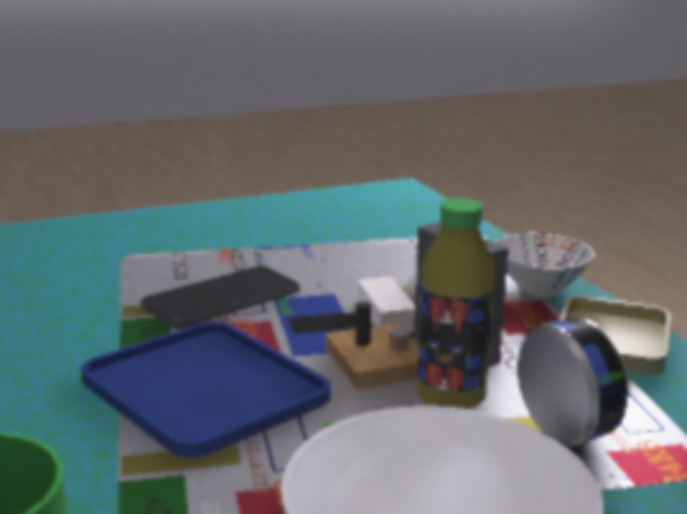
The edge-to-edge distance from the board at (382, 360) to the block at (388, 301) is 9 mm.
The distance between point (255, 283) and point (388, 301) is 143 mm.
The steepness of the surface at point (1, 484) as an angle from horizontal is 90°.
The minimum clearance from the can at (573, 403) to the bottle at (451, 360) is 25 mm.
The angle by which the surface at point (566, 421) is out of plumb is 0°.
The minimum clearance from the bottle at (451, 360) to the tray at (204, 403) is 66 mm.
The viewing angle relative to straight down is 69°.
